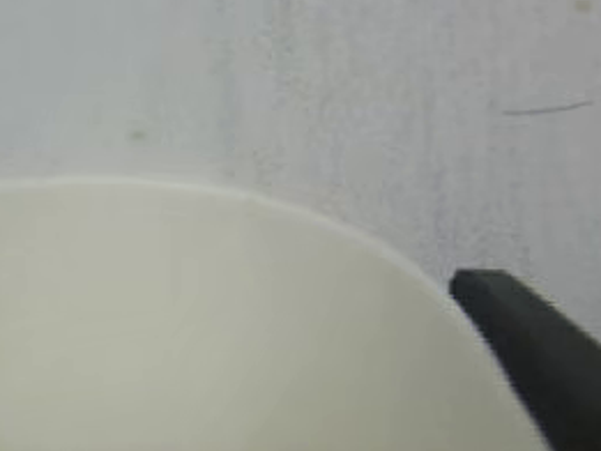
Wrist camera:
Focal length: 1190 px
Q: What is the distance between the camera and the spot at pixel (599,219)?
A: 13.5 cm or so.
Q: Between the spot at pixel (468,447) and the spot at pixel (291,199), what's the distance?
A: Approximately 3.1 cm.
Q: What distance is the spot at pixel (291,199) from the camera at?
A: About 13.2 cm.
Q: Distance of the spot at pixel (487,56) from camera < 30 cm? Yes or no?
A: yes
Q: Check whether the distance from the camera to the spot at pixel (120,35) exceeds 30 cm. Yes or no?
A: no
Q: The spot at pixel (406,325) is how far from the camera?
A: The spot at pixel (406,325) sits about 13.0 cm away.
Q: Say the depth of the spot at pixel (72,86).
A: That's 12.7 cm.
